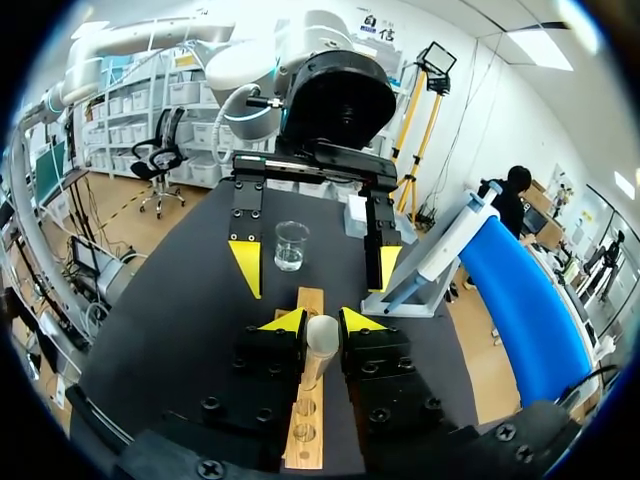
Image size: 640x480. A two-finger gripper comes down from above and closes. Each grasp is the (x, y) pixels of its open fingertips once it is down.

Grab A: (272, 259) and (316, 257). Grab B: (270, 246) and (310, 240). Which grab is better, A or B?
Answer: B

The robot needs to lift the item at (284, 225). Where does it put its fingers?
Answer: [[269, 239], [311, 245]]

